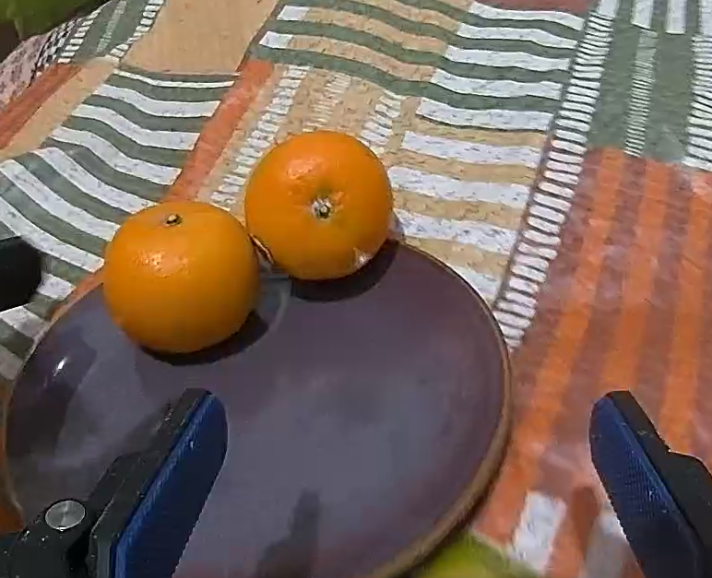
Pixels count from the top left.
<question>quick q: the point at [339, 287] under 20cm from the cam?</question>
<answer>no</answer>
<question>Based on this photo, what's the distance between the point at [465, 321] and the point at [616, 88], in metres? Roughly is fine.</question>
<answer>0.17m</answer>
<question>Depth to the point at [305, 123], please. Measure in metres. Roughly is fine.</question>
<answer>0.32m</answer>
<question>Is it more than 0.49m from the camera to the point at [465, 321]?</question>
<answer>no</answer>
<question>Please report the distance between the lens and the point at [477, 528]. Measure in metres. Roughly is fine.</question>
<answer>0.17m</answer>
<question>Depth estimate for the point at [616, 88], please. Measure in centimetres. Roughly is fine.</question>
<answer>27cm</answer>
